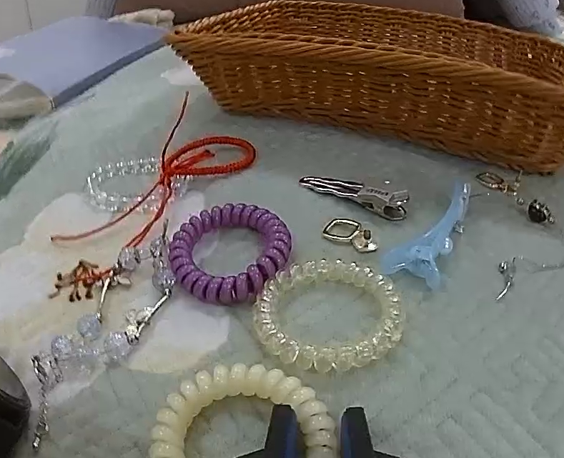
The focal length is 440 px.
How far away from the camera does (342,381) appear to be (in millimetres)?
130

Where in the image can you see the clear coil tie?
[329,316]

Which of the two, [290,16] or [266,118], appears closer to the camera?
[266,118]

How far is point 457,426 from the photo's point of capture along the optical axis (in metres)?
0.113

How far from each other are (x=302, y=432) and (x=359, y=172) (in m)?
0.150

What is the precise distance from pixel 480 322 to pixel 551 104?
0.416ft

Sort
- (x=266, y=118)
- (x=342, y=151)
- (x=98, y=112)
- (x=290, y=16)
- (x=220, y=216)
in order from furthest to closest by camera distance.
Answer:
1. (x=290, y=16)
2. (x=98, y=112)
3. (x=266, y=118)
4. (x=342, y=151)
5. (x=220, y=216)

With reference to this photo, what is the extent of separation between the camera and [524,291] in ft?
0.513

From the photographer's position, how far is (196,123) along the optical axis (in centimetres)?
30.3

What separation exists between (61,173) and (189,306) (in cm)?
16.4

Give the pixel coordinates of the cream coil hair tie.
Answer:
(243, 434)

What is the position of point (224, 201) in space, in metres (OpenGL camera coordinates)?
(-0.028, 0.014, -0.217)

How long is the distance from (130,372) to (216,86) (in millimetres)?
209

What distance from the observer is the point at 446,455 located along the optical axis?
0.107 meters

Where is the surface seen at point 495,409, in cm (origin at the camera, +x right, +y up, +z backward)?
(6.6, -5.4, -11.6)

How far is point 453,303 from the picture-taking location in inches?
6.05

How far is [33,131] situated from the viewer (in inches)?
13.47

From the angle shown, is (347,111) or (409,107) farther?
(347,111)

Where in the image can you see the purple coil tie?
[229, 255]

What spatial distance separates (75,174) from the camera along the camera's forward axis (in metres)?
0.261
